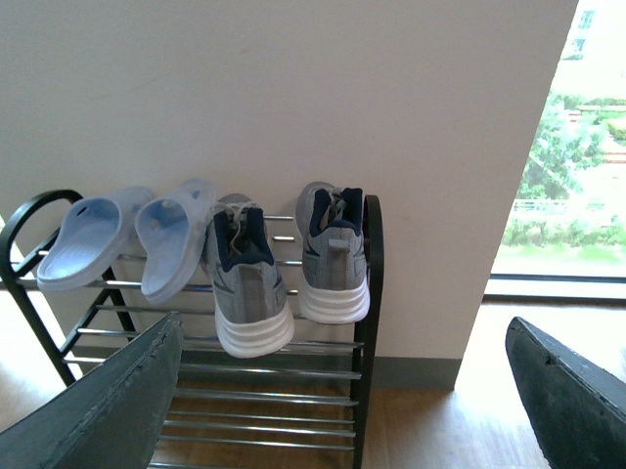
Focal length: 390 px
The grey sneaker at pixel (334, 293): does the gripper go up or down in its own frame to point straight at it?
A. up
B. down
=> B. down
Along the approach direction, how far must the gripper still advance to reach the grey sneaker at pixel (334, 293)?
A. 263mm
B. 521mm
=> A. 263mm
